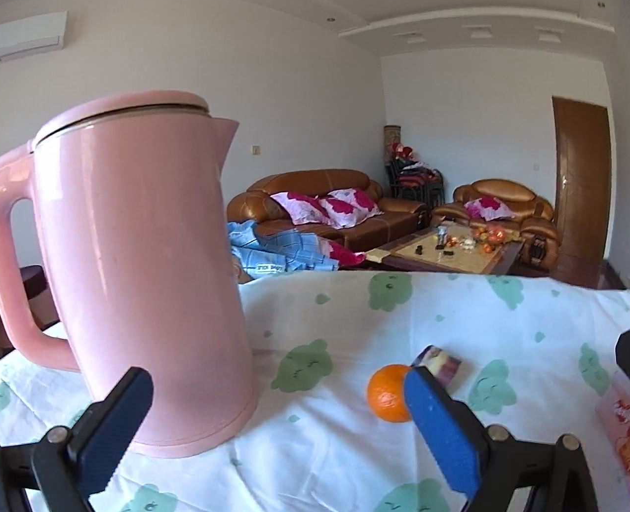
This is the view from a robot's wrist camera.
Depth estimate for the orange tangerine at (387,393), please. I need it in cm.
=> About 19.1cm.
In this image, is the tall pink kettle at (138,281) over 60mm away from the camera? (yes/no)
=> Yes.
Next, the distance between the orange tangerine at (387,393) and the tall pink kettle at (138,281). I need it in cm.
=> About 17.4cm.
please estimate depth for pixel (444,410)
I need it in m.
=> About 0.077m.
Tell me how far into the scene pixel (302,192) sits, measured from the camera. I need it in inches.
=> About 109.9in.
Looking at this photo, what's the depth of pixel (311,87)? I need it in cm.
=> About 311.1cm.
